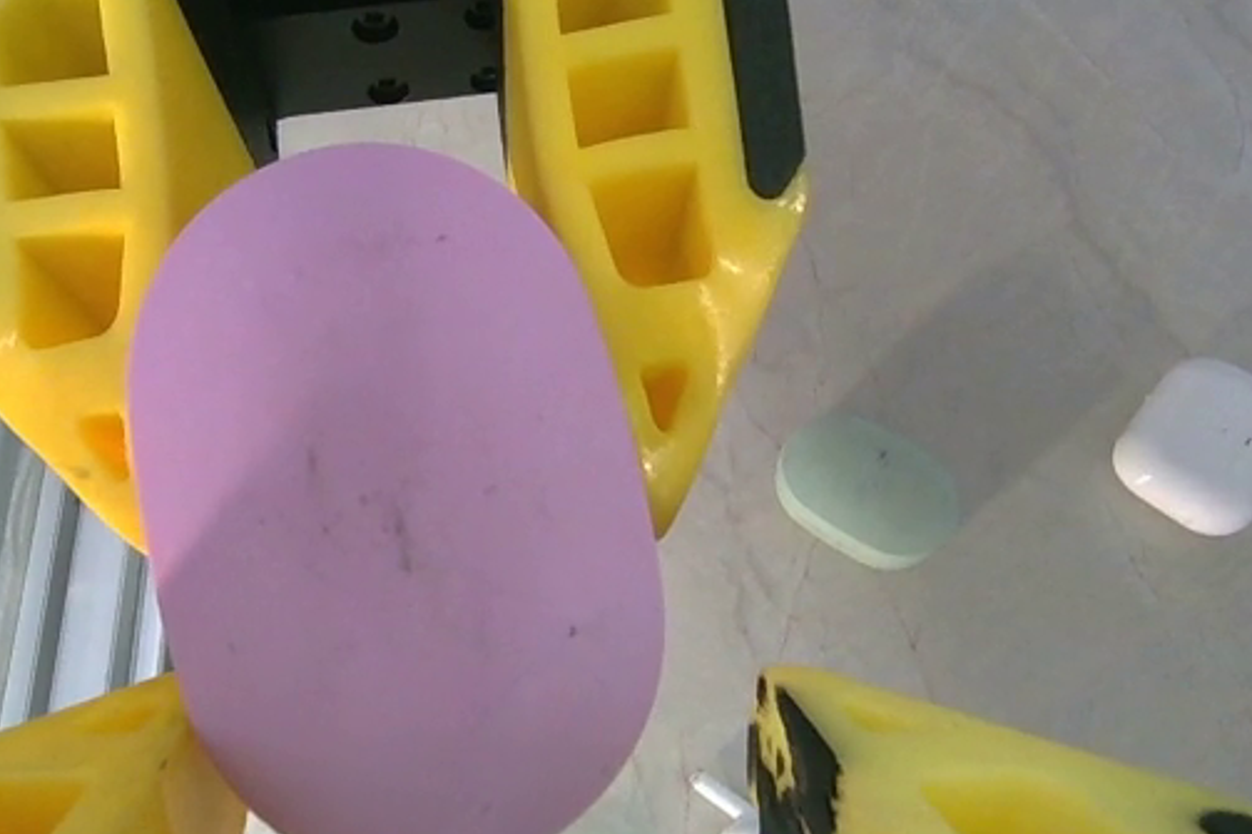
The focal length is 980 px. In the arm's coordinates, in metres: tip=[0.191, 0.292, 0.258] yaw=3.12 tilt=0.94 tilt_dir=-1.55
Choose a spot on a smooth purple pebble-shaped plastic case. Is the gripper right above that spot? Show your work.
Smooth purple pebble-shaped plastic case: pixel (394, 499)
Spot straight below the gripper: (501, 721)
Offset right in the image ≈ -0.006 m
Offset up in the image ≈ 0.013 m
Image right, in the arm's axes = (cos(yaw), sin(yaw)) = (cos(3.12), sin(3.12)) = (-1.000, 0.022)
Image up, in the arm's axes = (-sin(yaw), cos(yaw)) = (-0.022, -1.000)
Move = offset right × image right + offset up × image up = -0.006 × (-1.000, 0.022) + 0.013 × (-0.022, -1.000) = (0.006, -0.013) m
Goal = tip + move = (0.191, 0.292) + (0.006, -0.013) = (0.197, 0.279) m
Length of the move = √(0.006² + (-0.013)²) = 0.014 m
Lined up (within 0.02 m)? 0.014 < 0.02, so yes
